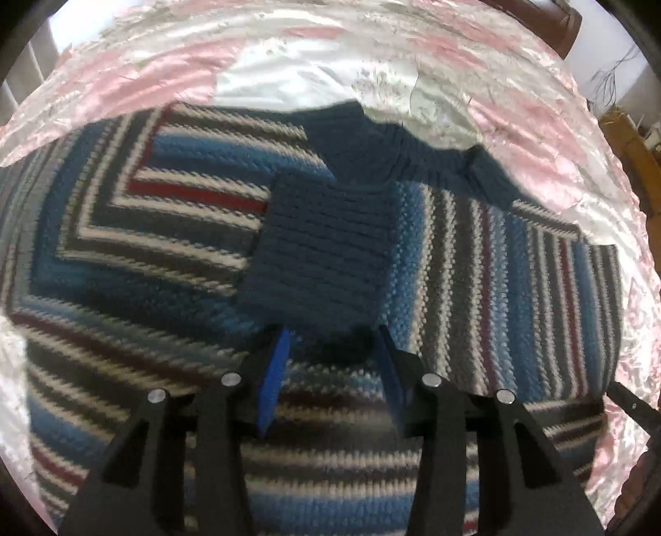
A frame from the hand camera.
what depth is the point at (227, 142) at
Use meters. 0.146 m or so.
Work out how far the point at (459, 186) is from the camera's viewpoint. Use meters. Somewhere near 0.174 m.
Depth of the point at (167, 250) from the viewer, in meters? Approximately 0.118 m.
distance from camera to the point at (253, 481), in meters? Roughly 0.085 m from the viewpoint.
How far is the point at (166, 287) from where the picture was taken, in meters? Roughly 0.112 m from the viewpoint.
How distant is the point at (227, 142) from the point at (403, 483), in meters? They're about 0.230 m apart.
